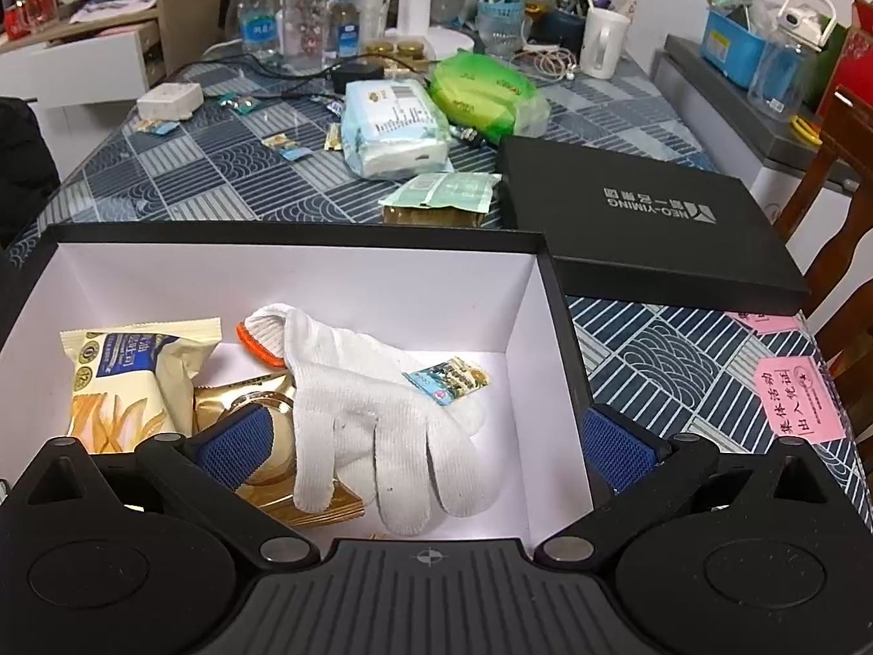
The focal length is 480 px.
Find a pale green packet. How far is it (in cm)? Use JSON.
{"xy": [462, 190], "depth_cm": 38.7}
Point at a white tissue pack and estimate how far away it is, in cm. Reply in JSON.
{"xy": [394, 129], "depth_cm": 46.6}
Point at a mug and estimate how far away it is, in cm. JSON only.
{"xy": [606, 27], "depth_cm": 70.1}
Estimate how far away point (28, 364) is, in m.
0.213
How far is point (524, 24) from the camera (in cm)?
76.6
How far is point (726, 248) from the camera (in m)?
0.402
